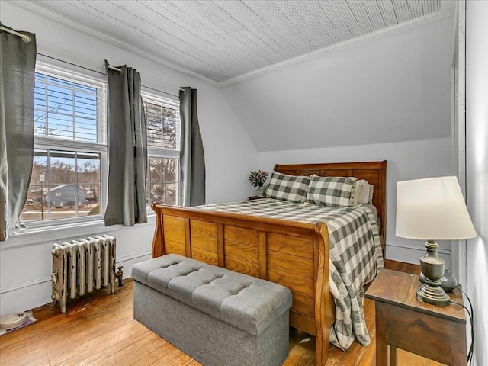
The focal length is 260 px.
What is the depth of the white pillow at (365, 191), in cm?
312.7
